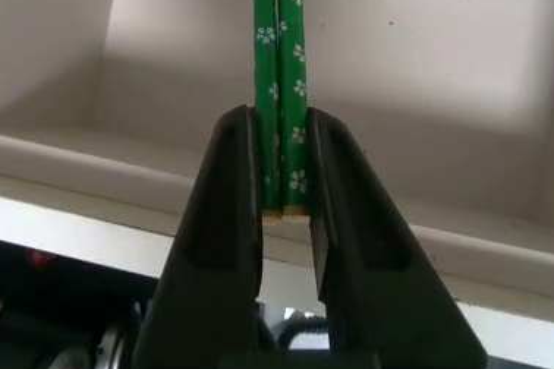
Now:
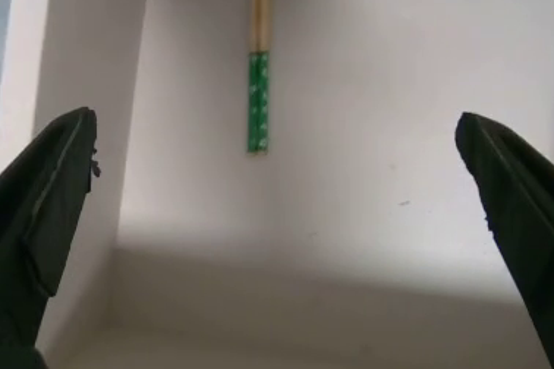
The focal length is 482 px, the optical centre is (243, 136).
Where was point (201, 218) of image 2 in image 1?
[188, 30]
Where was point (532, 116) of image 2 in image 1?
out of view
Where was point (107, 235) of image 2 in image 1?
[94, 39]
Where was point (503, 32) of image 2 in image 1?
out of view
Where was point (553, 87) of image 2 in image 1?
out of view
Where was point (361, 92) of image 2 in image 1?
out of view
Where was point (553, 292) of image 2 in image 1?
on the gripper
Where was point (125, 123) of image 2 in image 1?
out of view
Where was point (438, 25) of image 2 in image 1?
out of view
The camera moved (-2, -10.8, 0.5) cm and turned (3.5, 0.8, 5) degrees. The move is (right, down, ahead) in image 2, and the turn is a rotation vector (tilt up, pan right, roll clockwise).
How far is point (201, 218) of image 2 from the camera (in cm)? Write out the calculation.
In image 1: (188, 30)
Lens distortion: small
Without the rotation = (188, 30) rotated by (-3.5, -0.8, -5) degrees = (174, 66)
Shift in y = 66 - 218 = -152 px
Pixels from centre = 66 - 136 = -70 px
Depth = (focal length * move down - pixels from centre * move ahead) / shift = (482 * (-10.8) - (-70) * 0.5) / (-152) = (-5205.6 - (-35)) / (-152) = -5170.6 / (-152) = 34.0 cm
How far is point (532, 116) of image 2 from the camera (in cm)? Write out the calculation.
In image 1: out of view, so can't triangulate
Depth ~ 30.8 cm
